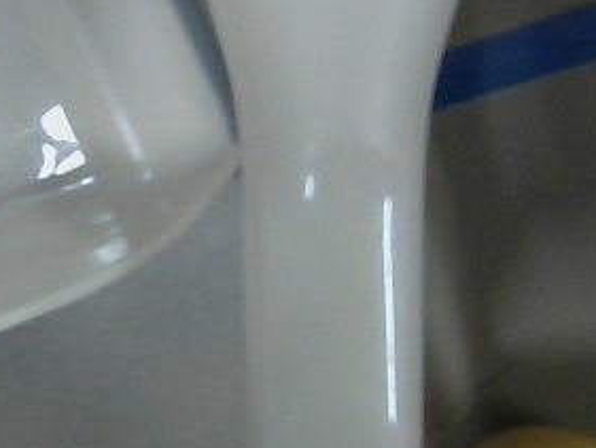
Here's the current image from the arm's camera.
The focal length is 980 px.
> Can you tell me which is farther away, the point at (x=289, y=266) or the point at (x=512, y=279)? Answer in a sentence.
It would be the point at (x=512, y=279).
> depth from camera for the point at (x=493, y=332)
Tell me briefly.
Around 8 inches.
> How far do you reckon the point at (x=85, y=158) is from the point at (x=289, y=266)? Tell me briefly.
approx 3 inches
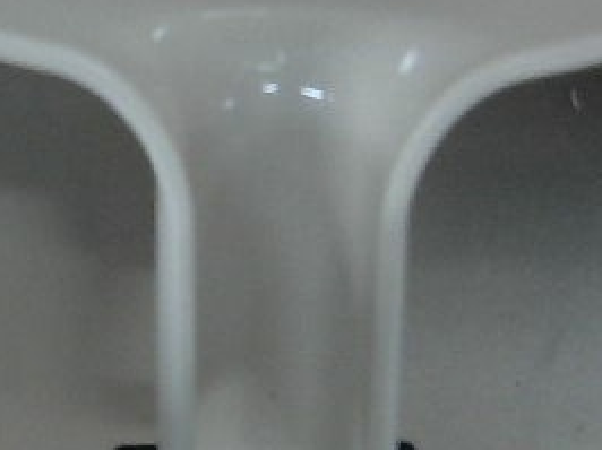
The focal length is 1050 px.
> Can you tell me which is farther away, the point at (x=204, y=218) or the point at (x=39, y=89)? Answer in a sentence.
It would be the point at (x=39, y=89).
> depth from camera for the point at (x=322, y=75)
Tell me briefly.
Around 6 inches.
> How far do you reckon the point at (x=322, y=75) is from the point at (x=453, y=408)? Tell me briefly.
approx 4 inches
